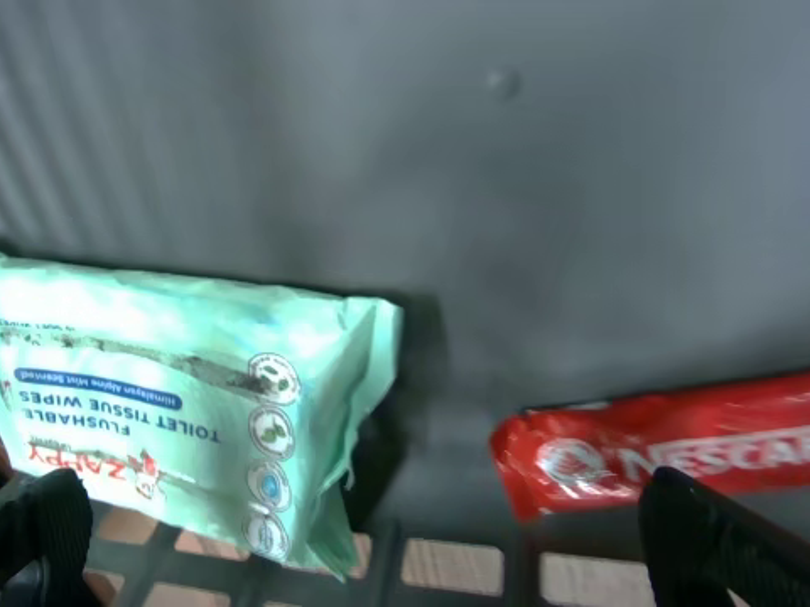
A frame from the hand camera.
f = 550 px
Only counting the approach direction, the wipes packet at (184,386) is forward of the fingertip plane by 0.04 metres.
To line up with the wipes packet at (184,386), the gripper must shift left.
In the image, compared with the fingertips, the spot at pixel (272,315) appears higher.
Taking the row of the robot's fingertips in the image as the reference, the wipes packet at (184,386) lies above it.
